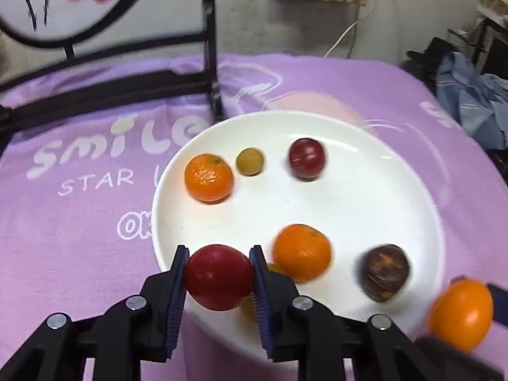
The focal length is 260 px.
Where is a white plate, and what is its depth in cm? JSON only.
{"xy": [367, 200], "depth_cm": 23.1}
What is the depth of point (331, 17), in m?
0.79
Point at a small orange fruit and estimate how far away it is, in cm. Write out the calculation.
Position in the image: (208, 177)
Opposite edges: (184, 178), (233, 178)
Size in the image = 233 - 184 = 49 px
True size ≈ 4.1 cm
Depth = focal length * true size / size in the image = 260 * 4.1 / 49 = 21.8 cm
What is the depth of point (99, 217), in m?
0.23
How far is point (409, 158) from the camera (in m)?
0.26
